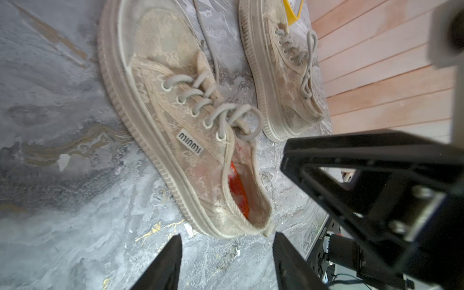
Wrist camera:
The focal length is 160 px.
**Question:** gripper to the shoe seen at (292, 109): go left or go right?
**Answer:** Easy: right.

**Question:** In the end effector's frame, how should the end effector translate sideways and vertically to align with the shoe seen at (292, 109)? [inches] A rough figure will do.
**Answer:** The gripper should go 4 inches to the right and 1 inch up.

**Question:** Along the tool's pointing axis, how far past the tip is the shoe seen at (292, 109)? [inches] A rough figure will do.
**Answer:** The shoe seen at (292, 109) is 7 inches ahead.

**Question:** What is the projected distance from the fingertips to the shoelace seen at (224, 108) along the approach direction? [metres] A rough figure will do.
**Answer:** Something like 0.08 metres.

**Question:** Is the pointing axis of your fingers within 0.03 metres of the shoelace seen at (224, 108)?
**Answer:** no

